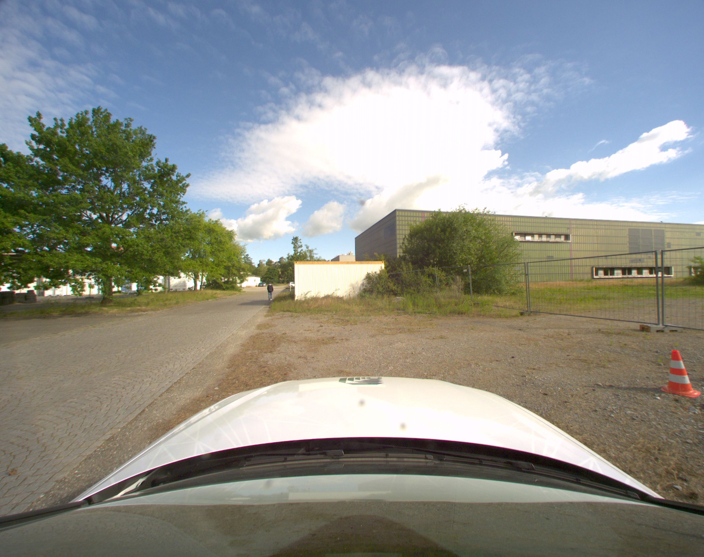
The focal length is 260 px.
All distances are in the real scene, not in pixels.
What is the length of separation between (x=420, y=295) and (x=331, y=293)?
5948 mm

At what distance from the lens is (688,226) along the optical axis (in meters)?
46.9

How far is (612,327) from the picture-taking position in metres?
6.93

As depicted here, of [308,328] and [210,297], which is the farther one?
[210,297]

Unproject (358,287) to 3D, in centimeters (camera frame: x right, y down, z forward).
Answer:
(11, 73, 1800)

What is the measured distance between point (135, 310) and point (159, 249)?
11.8 ft

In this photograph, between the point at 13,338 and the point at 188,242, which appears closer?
the point at 13,338

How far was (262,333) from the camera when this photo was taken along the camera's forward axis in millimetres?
7727

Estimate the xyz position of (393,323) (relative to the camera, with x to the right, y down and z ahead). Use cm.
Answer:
(125, 156, 892)

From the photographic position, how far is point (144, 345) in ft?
21.4

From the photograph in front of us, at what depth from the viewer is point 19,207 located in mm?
12754

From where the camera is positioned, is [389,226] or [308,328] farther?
[389,226]

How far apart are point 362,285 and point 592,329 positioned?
12631mm

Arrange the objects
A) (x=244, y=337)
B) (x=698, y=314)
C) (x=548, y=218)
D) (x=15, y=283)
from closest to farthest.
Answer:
(x=244, y=337), (x=698, y=314), (x=15, y=283), (x=548, y=218)

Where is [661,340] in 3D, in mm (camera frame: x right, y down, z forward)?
(6317, 1304, 5470)

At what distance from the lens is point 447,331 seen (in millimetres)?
7300

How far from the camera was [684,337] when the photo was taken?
5665 millimetres

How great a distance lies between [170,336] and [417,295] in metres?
11.7

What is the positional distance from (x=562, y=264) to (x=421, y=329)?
1725 inches

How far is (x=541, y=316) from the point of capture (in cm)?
941

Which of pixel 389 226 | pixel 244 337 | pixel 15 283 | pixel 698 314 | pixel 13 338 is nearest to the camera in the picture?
pixel 244 337

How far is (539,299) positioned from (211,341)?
1536 cm

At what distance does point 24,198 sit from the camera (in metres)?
12.0
